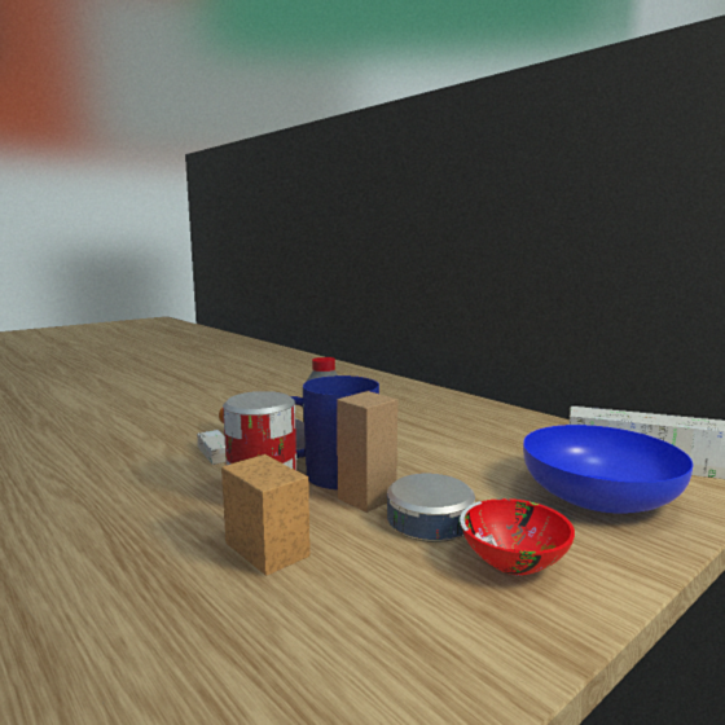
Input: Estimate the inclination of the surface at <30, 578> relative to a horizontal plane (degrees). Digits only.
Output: 0
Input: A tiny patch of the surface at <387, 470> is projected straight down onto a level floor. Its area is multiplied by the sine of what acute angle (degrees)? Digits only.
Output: 0
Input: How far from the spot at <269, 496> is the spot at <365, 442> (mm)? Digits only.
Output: 133
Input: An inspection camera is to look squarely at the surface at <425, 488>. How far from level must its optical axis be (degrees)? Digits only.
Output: 90
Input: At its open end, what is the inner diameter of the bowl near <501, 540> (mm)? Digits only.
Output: 87
